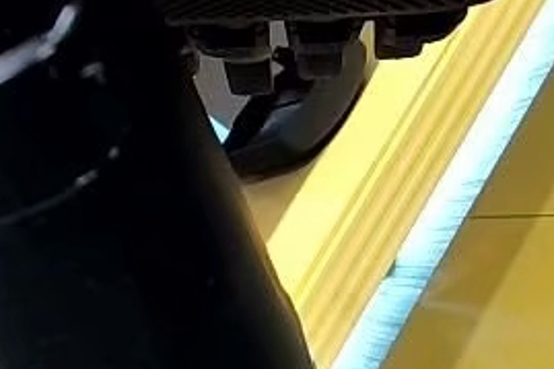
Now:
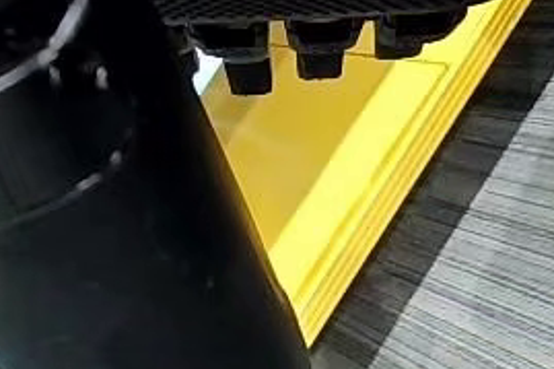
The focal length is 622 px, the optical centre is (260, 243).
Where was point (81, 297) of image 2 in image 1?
on the gripper
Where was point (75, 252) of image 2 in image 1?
on the gripper
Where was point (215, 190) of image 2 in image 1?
on the gripper
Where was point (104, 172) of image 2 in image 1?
on the gripper
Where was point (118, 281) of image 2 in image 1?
on the gripper
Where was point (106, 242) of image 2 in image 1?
on the gripper
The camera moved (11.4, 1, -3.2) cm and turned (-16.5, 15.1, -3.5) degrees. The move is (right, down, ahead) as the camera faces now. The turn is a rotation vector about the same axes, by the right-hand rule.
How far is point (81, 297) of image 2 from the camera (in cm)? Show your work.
Match in image 1: it moves with the camera, so can't triangulate
Depth ≈ 6.4 cm
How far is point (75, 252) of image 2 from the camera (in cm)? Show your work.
Match in image 1: it moves with the camera, so can't triangulate
Depth ≈ 6.2 cm
